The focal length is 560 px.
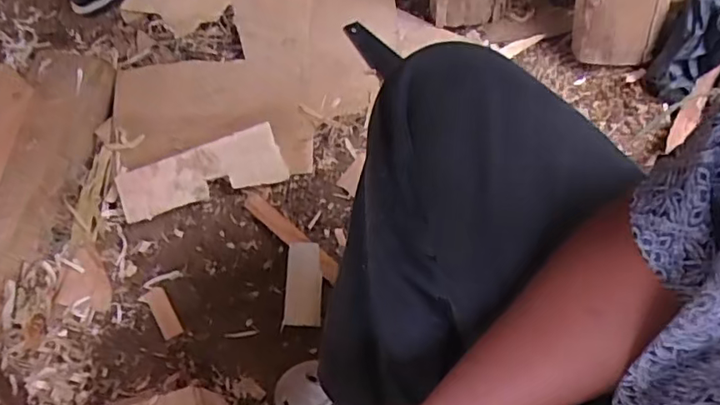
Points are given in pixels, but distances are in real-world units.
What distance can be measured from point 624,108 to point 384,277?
21.71 inches

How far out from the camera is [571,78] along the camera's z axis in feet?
2.842

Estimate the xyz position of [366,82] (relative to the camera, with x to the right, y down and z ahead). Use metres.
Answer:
(0.010, -0.183, 0.861)

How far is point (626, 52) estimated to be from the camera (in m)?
0.836

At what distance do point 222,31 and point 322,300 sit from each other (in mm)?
503

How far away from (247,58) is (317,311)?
0.433 metres

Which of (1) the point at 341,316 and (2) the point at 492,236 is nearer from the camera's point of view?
(2) the point at 492,236

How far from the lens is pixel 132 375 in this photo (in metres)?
0.727

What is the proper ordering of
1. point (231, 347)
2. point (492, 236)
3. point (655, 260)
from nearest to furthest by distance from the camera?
point (655, 260)
point (492, 236)
point (231, 347)

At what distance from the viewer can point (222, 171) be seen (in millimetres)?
802

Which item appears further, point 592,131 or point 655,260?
point 592,131

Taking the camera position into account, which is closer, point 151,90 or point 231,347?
point 231,347

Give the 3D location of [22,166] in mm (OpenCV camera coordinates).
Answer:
(-482, -52, 804)

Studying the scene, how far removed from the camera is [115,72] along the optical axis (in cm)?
89.0

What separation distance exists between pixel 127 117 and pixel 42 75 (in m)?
0.160

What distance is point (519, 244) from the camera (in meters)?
0.400

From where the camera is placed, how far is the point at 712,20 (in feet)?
2.531

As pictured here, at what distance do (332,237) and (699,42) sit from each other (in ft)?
1.895

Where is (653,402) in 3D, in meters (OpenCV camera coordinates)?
(0.165, 0.112, 0.316)

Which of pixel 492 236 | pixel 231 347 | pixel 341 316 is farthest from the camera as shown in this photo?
pixel 231 347

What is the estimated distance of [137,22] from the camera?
0.992m

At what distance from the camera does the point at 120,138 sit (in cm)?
84.3

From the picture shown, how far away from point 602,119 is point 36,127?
829 millimetres
